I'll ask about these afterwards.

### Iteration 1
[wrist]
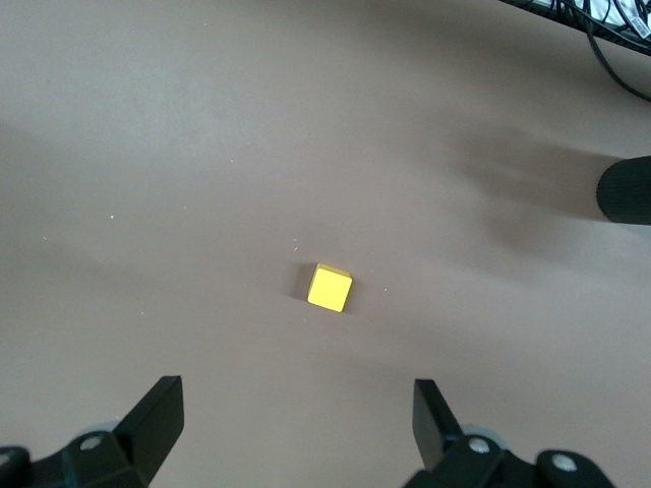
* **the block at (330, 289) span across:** 57 millimeters

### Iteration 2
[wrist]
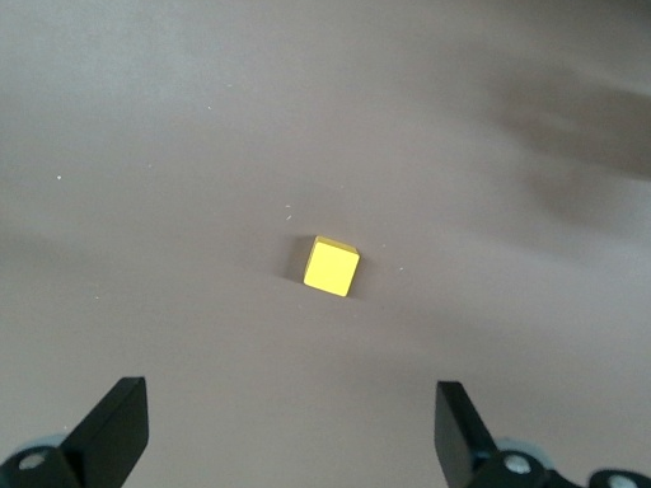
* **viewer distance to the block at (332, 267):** 537 millimeters
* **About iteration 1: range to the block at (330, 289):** 537 millimeters
